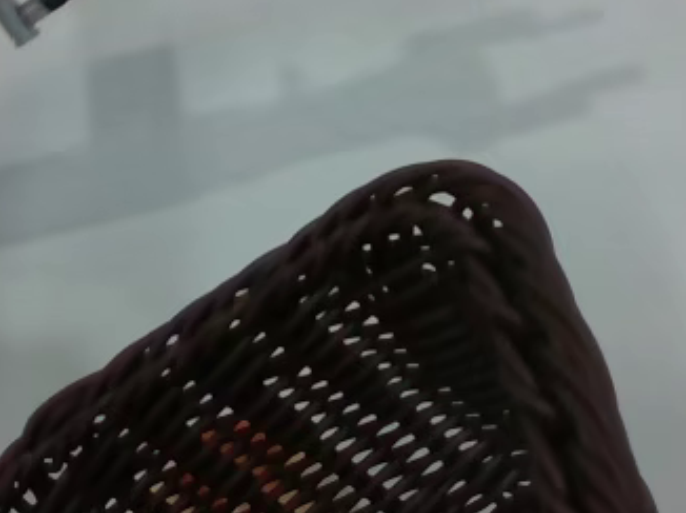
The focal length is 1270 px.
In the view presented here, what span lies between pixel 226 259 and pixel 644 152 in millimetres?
191

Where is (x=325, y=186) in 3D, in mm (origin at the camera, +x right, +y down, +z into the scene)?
(-8, -33, 585)

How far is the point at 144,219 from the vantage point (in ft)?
1.943

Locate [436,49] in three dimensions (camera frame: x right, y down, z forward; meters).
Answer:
(0.047, -0.105, 0.641)

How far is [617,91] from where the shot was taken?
1.949 feet

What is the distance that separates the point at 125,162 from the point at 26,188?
5.0 cm

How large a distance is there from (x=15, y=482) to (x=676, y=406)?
9.39 inches

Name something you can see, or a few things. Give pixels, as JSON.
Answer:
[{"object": "basket", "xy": [503, 379]}]

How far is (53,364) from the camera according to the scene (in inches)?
21.24

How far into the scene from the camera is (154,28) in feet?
2.296

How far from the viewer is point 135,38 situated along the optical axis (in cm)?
69.7

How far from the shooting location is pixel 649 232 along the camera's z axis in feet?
1.744

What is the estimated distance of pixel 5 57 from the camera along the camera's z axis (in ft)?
2.322

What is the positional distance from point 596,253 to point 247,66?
0.226 meters

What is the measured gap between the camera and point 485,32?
642 millimetres
